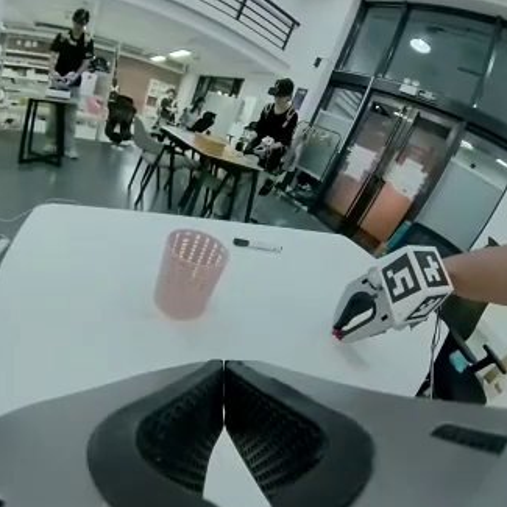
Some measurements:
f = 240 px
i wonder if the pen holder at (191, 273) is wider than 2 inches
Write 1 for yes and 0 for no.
1
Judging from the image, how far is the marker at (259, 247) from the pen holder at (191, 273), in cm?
~35.6 centimeters.
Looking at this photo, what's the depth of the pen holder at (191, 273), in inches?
~11.5 inches.
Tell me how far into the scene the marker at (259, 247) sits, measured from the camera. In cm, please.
~62.0 centimeters.
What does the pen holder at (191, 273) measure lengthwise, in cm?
~12.9 centimeters.
